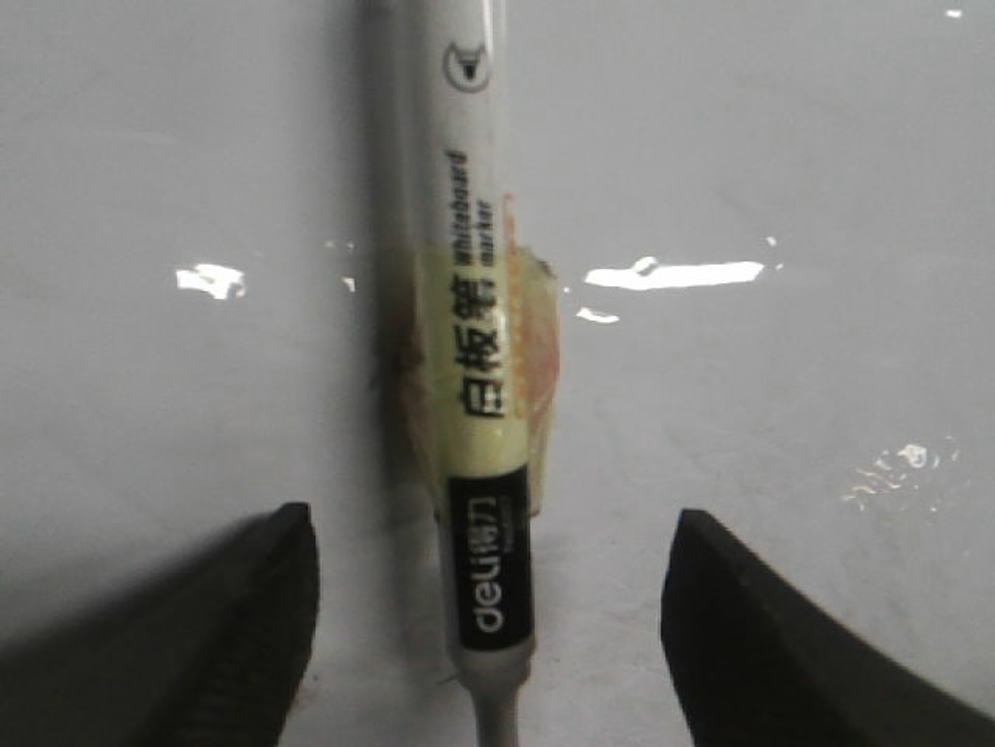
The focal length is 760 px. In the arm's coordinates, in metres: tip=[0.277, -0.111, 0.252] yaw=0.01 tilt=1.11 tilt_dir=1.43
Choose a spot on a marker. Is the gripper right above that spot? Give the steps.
Marker: pixel (468, 252)
Spot straight below the gripper: (487, 572)
Error right in the image ≈ -0.016 m
Error up in the image ≈ 0.030 m
Image right, in the arm's axes = (cos(yaw), sin(yaw)) = (cos(0.01), sin(0.01)) = (1.000, 0.010)
Image up, in the arm's axes = (-sin(yaw), cos(yaw)) = (-0.010, 1.000)
Move = error right × image right + error up × image up = -0.016 × (1.000, 0.010) + 0.030 × (-0.010, 1.000) = (-0.016, 0.030) m
Target = tip + move = (0.277, -0.111) + (-0.016, 0.030) = (0.261, -0.081) m
Length of the move = √((-0.016)² + 0.030²) = 0.034 m
Lined up (within 0.02 m)? 0.034 ≥ 0.02, so no
